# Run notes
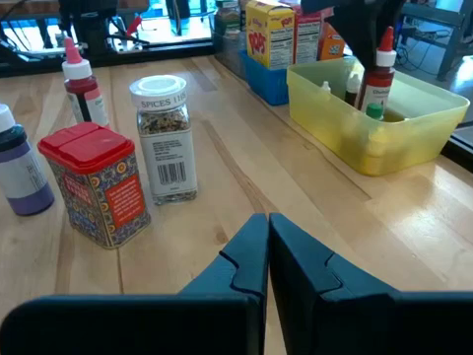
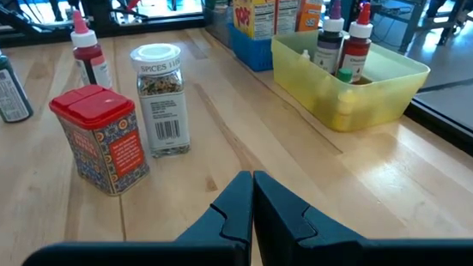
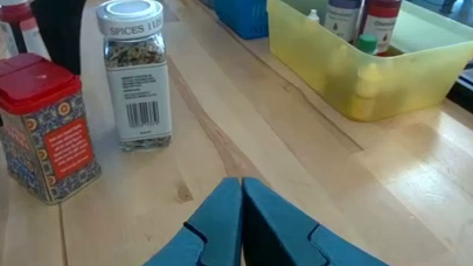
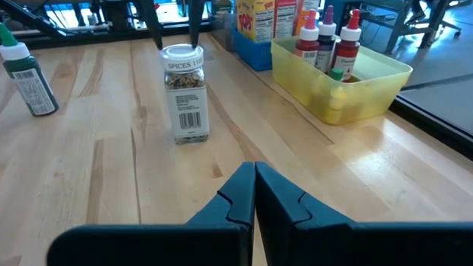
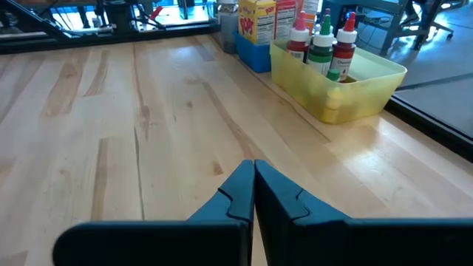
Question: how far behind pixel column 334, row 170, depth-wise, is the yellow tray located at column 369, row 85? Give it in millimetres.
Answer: 41mm

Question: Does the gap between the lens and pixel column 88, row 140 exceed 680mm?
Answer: no

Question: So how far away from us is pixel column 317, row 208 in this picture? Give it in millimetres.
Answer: 65mm

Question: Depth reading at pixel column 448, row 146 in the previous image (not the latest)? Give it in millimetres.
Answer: 302mm

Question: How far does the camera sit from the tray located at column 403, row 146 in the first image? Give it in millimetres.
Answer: 316mm

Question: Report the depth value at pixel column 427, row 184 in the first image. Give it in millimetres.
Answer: 320mm

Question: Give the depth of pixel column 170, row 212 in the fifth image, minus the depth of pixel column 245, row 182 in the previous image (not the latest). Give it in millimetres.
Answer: 139mm

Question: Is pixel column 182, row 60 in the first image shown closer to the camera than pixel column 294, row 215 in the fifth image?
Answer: no

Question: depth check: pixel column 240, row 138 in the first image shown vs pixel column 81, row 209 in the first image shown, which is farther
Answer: pixel column 240, row 138 in the first image shown

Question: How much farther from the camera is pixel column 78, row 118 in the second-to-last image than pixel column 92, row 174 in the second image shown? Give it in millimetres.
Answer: 94mm

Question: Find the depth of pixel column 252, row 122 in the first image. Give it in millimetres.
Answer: 436mm

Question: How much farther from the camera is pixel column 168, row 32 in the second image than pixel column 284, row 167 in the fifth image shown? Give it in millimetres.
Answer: 389mm

